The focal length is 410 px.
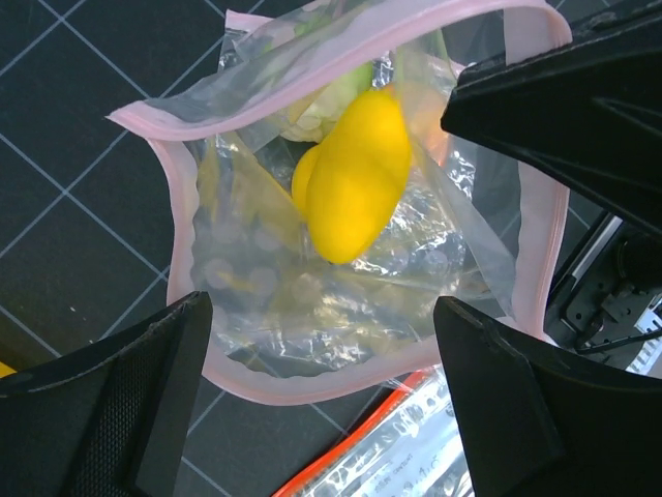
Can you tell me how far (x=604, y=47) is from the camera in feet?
0.29

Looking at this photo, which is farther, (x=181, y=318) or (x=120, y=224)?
(x=120, y=224)

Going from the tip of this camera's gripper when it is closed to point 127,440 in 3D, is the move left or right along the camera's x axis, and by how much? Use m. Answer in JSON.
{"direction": "left", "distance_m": 0.041}

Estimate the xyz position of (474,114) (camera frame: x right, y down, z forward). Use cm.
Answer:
(3.8, -3.6, 10.7)

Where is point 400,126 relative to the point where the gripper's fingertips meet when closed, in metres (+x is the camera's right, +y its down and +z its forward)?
(0.044, -0.091, 0.088)

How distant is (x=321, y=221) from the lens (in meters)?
0.26

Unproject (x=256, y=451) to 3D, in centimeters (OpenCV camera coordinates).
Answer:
(-6.7, 17.7, 35.5)

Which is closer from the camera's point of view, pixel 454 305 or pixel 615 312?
pixel 454 305

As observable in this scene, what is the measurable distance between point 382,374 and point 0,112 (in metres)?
0.39

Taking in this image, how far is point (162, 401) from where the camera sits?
0.343 feet

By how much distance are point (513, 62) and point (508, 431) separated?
0.295 ft

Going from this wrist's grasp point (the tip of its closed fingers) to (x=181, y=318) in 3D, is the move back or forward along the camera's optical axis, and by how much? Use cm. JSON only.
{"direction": "back", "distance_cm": 3.0}

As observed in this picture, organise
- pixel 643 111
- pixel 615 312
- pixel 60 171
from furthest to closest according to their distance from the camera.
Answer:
pixel 615 312, pixel 60 171, pixel 643 111

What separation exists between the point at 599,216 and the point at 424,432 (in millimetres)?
286

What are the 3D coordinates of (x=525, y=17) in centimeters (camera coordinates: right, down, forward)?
(4.4, -5.3, 9.2)

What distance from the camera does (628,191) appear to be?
0.10 meters

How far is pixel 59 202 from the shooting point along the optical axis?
344 mm

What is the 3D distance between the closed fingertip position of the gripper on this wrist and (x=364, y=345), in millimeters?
226

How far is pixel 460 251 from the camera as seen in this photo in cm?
37.9

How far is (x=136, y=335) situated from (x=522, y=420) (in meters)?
0.09

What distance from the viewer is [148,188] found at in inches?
14.00

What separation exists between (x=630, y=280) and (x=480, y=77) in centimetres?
40.2

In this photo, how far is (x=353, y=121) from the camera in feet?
0.79

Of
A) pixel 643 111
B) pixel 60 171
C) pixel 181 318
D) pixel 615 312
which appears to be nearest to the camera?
pixel 643 111

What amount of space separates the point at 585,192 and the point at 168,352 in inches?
4.80

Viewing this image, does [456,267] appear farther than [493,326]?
Yes

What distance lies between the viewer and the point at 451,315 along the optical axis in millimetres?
128
